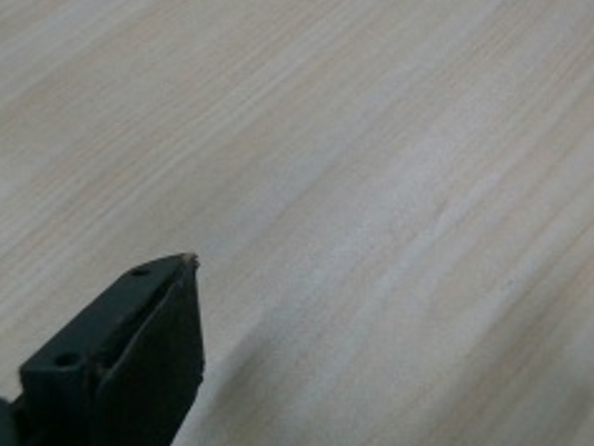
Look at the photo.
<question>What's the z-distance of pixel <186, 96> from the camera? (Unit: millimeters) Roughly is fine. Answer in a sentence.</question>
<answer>Its depth is about 153 mm.</answer>
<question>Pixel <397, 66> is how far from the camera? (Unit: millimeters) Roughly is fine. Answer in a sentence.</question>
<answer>Pixel <397, 66> sits about 148 mm away.</answer>
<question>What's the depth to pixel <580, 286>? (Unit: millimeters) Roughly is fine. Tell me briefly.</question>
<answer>111 mm, roughly.</answer>
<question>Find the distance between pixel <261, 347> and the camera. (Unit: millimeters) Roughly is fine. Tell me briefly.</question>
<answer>116 mm, roughly.</answer>
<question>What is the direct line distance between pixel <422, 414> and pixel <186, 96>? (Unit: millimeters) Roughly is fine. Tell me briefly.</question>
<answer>Around 102 mm, point to point.</answer>
